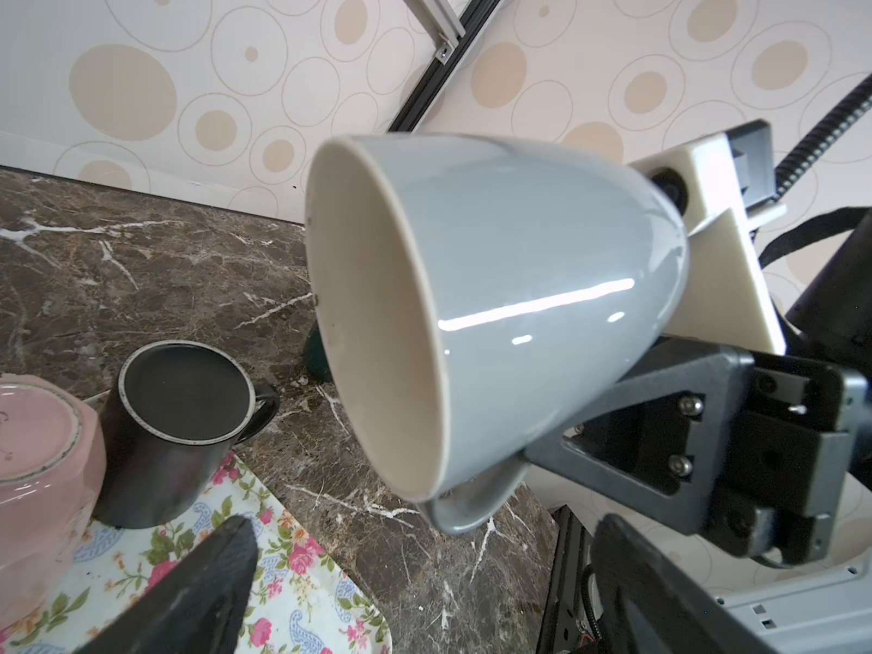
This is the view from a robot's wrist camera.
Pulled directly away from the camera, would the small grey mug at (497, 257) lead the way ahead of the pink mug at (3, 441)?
No.
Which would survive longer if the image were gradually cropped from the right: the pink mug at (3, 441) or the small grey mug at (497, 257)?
The pink mug.
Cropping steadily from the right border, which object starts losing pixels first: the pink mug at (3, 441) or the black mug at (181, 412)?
The black mug.
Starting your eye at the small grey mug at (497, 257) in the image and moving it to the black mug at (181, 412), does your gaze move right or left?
Left.
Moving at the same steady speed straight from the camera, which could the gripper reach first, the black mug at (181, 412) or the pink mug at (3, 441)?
The pink mug.
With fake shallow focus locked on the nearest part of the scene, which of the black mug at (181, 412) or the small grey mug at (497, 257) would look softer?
The black mug.
